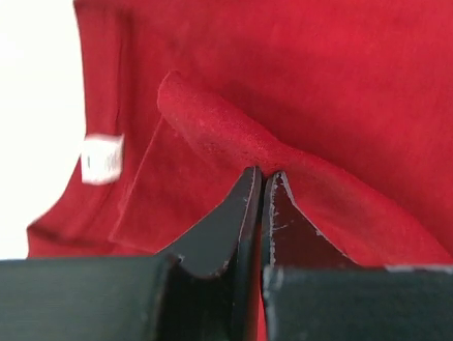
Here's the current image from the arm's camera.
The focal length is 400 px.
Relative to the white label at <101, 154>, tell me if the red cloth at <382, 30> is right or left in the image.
right
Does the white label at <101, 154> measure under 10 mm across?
nope
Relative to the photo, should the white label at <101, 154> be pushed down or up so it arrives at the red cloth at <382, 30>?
up
